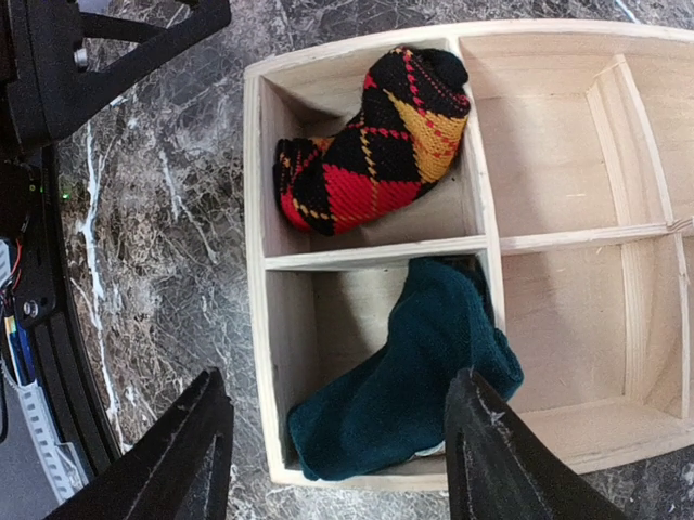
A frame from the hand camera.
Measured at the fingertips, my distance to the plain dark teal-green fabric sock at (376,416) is 3.2 centimetres.
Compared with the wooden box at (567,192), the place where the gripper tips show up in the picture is lower.
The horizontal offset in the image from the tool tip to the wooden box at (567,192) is 10.3 centimetres right.
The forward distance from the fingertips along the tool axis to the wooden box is 9.0 centimetres.
